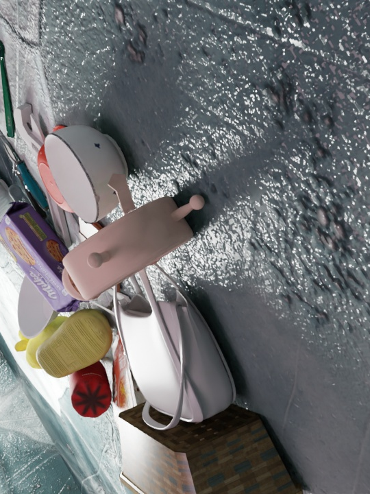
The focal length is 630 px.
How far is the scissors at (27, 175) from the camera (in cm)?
107.2
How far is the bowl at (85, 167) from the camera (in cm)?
72.1
